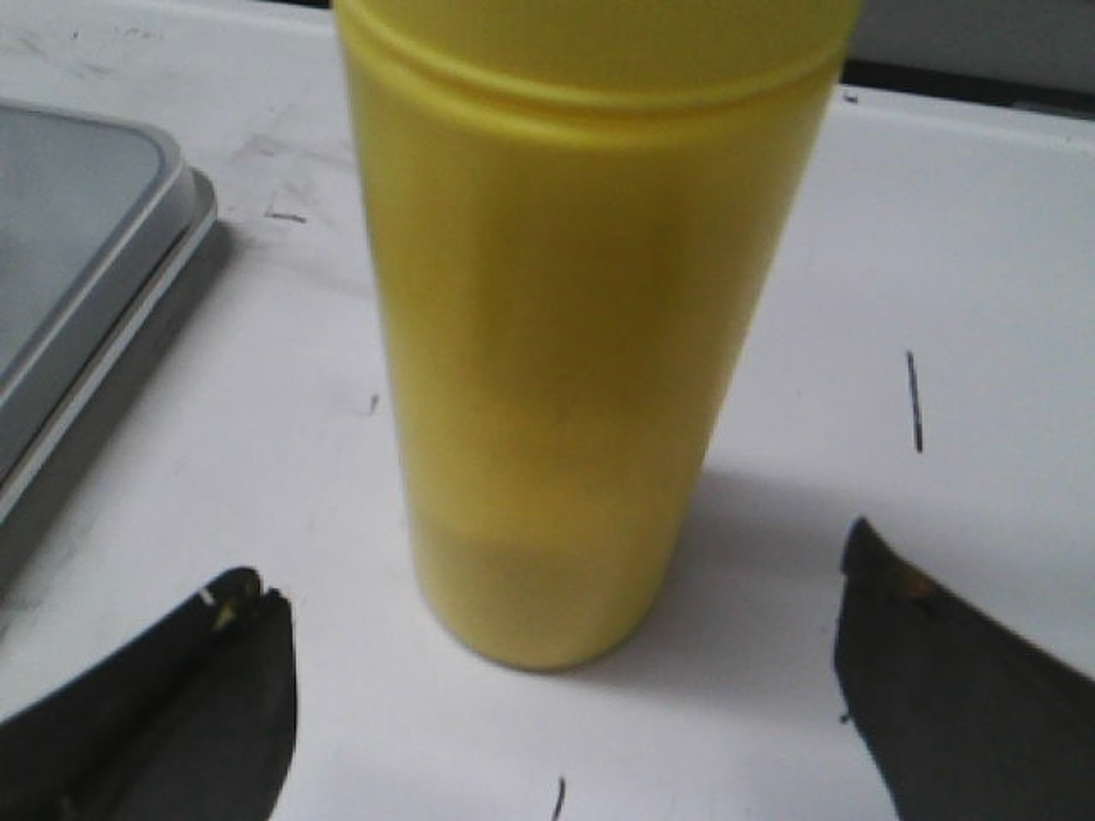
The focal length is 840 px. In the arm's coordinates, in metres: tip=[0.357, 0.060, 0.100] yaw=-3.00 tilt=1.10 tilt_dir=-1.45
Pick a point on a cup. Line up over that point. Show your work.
Cup: at (584, 163)
Where the gripper would land: (547, 807)
Offset right in the image ≈ 0.000 m
Offset up in the image ≈ 0.026 m
Image right, in the arm's axes = (cos(yaw), sin(yaw)) = (cos(-3.00), sin(-3.00)) = (-0.990, -0.141)
Image up, in the arm's axes = (-sin(yaw), cos(yaw)) = (0.141, -0.990)
Move = offset right × image right + offset up × image up = 0.000 × (-0.990, -0.141) + 0.026 × (0.141, -0.990) = (0.004, -0.026) m
Target = tip + move = (0.357, 0.060) + (0.004, -0.026) = (0.361, 0.034) m
Length of the move = √(0.004² + (-0.026)²) = 0.026 m
Lined up to begin with (within 0.02 m)? 0.026 ≥ 0.02, so no
